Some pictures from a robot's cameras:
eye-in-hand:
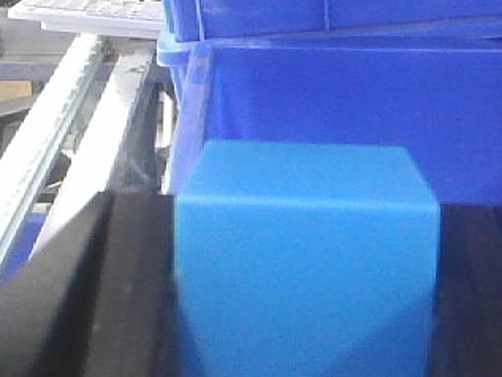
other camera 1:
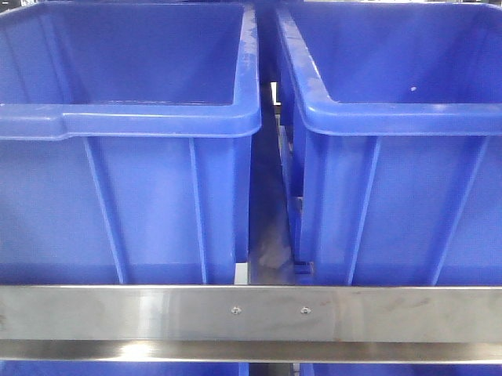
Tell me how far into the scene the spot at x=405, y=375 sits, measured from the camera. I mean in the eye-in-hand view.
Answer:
11.1 cm
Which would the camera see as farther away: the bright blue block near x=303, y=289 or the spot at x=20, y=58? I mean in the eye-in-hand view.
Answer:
The spot at x=20, y=58
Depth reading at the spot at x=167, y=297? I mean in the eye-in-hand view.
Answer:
10.0 cm
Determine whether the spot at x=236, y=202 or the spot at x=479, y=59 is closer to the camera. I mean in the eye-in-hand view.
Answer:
The spot at x=236, y=202
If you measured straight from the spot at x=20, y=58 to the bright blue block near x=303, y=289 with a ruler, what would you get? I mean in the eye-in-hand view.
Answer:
101.4 cm
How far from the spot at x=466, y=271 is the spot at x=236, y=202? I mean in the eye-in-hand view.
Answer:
3.0 cm
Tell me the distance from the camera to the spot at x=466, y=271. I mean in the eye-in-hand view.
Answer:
10.0 cm
